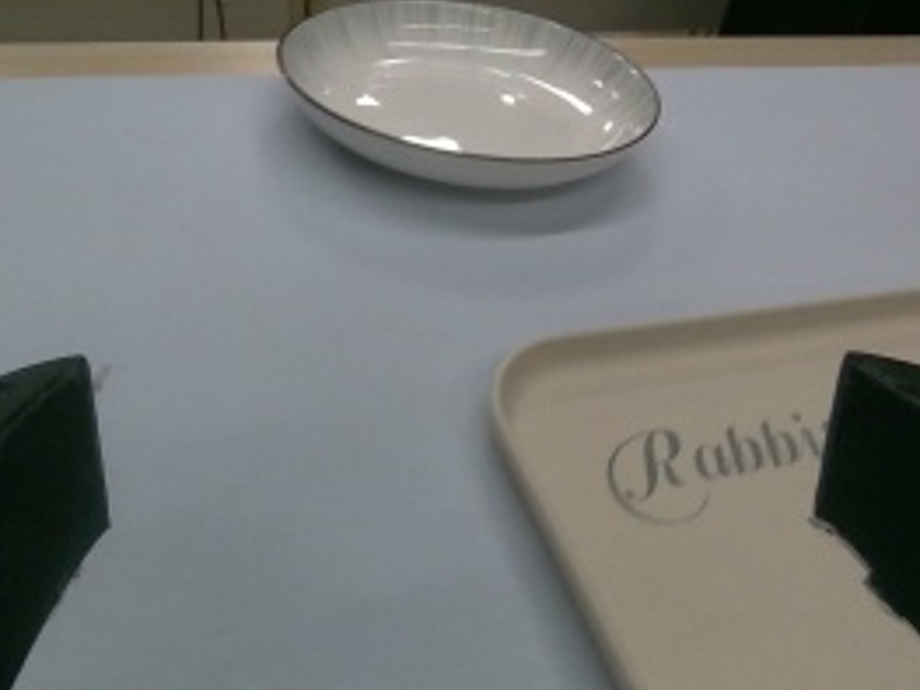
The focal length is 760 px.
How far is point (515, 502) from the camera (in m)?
0.218
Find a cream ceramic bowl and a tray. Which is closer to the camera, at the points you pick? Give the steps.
Cream ceramic bowl: at (463, 92), depth ≈ 40.1 cm
Tray: at (659, 425), depth ≈ 24.0 cm
Comparison: 24.0 < 40.1
Closer: tray
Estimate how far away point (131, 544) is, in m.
0.195
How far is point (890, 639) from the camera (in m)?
0.194
